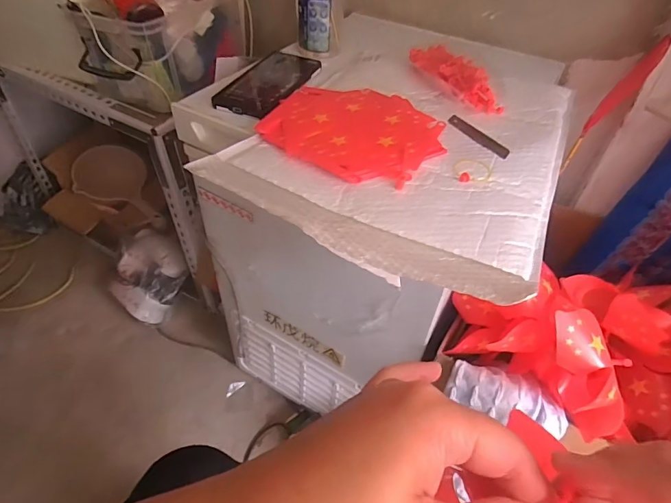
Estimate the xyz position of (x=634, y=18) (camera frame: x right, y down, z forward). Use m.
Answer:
(0.426, -0.333, 0.609)

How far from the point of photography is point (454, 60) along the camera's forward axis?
0.566 metres

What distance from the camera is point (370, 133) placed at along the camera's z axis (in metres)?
0.463

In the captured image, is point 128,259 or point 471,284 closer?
point 471,284

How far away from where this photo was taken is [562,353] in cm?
42.9

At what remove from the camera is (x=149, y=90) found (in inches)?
29.32

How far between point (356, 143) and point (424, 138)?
79mm

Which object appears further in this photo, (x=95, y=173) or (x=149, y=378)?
(x=95, y=173)

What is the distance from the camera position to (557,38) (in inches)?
26.43

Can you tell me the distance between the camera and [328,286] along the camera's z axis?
22.96 inches

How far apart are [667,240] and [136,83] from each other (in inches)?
34.47

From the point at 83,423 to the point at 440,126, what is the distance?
0.878m

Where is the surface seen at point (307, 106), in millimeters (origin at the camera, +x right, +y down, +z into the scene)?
(-33, -169, 499)

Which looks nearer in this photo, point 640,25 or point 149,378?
point 640,25

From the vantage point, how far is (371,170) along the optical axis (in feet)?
1.382

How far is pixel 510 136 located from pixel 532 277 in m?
0.213

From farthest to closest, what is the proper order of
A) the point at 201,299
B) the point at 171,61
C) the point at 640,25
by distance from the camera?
the point at 201,299 > the point at 171,61 > the point at 640,25

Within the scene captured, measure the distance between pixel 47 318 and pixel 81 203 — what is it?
0.297 meters

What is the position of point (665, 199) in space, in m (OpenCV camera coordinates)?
(0.463, -0.073, 0.601)

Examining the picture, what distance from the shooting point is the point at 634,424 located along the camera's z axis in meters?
0.496

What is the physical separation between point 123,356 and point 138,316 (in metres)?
0.093

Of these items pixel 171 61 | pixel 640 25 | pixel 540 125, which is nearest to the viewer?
pixel 540 125

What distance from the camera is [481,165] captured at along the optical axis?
17.41 inches
